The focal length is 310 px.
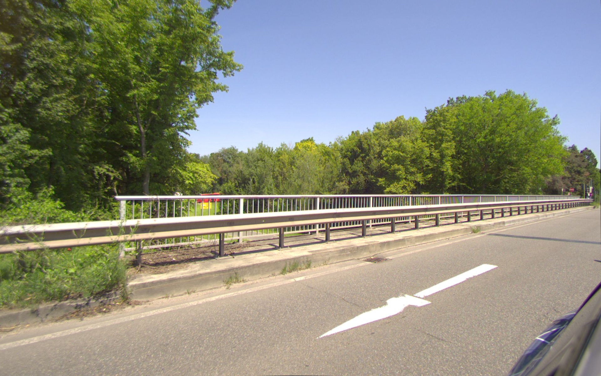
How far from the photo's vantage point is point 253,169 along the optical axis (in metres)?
69.3

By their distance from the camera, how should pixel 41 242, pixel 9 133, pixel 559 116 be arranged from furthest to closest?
pixel 559 116, pixel 9 133, pixel 41 242

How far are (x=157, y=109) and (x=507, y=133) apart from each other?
146 feet

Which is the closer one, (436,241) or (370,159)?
(436,241)

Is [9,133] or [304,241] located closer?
[9,133]

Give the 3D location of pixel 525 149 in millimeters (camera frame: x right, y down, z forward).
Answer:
(26524, -3837, 36001)

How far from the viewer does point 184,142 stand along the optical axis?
16.4 meters

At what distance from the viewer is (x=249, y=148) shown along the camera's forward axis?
71942mm

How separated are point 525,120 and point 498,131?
12.9 ft

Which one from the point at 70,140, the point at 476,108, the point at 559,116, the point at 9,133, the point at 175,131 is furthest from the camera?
the point at 559,116

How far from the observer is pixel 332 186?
47160 mm

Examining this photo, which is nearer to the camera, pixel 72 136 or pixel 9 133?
pixel 9 133

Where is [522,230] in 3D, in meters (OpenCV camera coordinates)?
(8.20, 1.59, 11.28)

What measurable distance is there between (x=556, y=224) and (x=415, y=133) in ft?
94.5

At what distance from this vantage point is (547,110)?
43.0m

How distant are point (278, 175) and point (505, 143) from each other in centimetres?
4139

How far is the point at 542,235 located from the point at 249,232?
384 inches

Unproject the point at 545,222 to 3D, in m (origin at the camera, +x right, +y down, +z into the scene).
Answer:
(11.24, 1.67, 14.02)

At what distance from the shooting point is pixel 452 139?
1666 inches

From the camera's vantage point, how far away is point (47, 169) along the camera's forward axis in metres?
10.7

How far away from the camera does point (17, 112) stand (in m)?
7.82

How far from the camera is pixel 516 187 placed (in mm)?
39745

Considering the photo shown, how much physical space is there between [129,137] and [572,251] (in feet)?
52.6
